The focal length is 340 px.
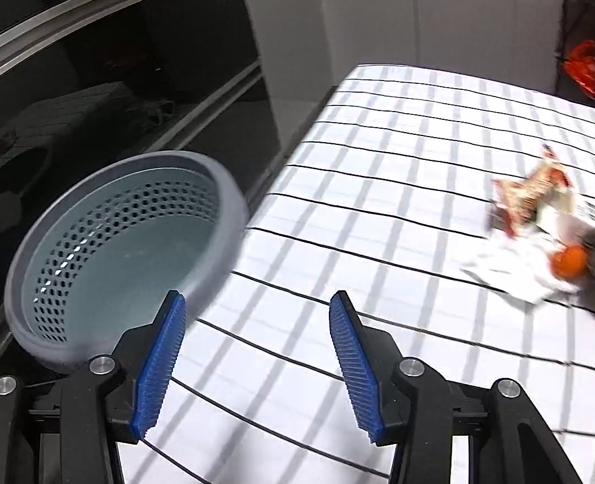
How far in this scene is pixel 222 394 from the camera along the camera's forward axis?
0.644ft

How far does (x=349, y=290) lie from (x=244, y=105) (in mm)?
669

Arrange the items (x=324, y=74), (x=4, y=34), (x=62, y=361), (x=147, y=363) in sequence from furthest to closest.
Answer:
(x=324, y=74) → (x=4, y=34) → (x=62, y=361) → (x=147, y=363)

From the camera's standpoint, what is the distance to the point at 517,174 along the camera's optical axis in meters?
0.293

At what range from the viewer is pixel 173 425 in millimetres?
183

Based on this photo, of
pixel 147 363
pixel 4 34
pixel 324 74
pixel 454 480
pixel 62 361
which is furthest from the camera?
pixel 324 74

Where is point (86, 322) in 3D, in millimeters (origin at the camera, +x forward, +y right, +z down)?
(340, -246, 100)

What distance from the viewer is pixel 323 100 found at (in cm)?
123.2

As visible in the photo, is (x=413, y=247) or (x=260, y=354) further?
(x=413, y=247)

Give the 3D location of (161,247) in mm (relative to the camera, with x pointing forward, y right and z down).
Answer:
(433, -183, 8)

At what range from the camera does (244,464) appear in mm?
164

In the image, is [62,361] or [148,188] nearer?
[62,361]

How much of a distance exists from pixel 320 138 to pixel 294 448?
12.45 inches

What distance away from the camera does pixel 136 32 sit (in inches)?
17.25

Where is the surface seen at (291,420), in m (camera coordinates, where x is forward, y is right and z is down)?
(0.181, -0.001, 0.105)

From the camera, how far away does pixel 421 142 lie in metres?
0.349

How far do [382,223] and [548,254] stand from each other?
0.145 meters

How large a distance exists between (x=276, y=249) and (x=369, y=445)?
0.542 ft

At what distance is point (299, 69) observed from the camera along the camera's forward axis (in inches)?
39.25

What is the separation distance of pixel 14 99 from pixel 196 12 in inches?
15.96

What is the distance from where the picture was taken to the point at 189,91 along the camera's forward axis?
1.950 ft

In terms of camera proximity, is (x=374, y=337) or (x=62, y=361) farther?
(x=62, y=361)

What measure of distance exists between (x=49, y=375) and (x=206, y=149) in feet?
1.772
